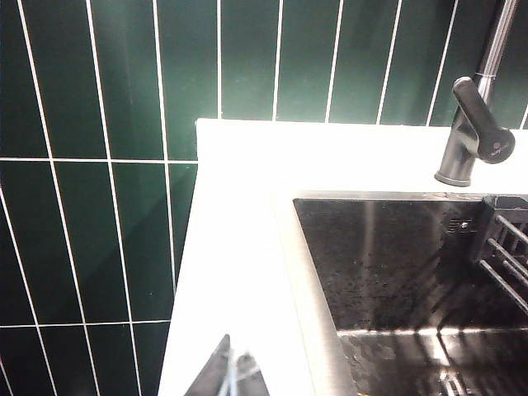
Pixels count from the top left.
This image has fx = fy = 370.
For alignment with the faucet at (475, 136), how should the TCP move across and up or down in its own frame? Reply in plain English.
The gripper should go 244 mm to the right and 69 mm down.
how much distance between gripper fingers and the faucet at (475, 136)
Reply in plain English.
roughly 437 mm
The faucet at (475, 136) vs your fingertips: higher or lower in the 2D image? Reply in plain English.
The faucet at (475, 136) is higher in the 2D image.
